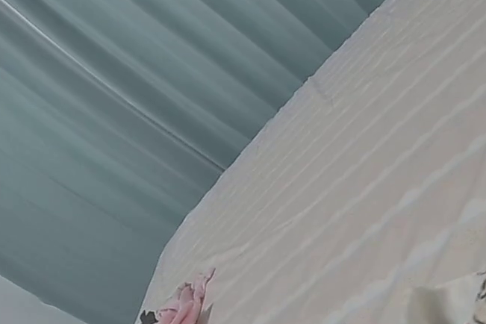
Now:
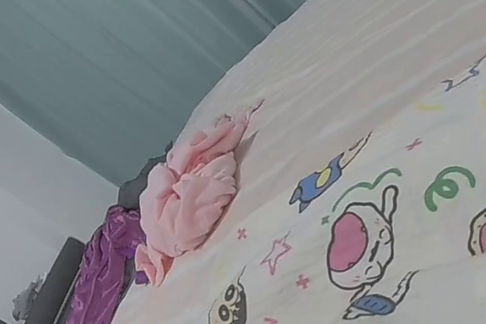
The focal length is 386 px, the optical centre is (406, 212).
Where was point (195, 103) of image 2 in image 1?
[159, 244]
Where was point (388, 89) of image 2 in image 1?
[291, 291]
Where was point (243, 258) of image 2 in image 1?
out of view
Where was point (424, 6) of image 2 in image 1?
[314, 202]
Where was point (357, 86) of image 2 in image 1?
[273, 281]
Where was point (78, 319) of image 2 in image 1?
out of view
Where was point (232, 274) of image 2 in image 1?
out of view
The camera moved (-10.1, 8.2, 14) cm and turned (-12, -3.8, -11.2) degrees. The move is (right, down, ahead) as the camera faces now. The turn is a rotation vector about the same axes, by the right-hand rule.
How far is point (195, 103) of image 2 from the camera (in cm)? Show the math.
In image 1: (159, 244)
Lens distortion: too large to triangulate
Depth ≈ 178.4 cm
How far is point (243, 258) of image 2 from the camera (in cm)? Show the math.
In image 1: out of view, so can't triangulate
Depth ≈ 22.2 cm
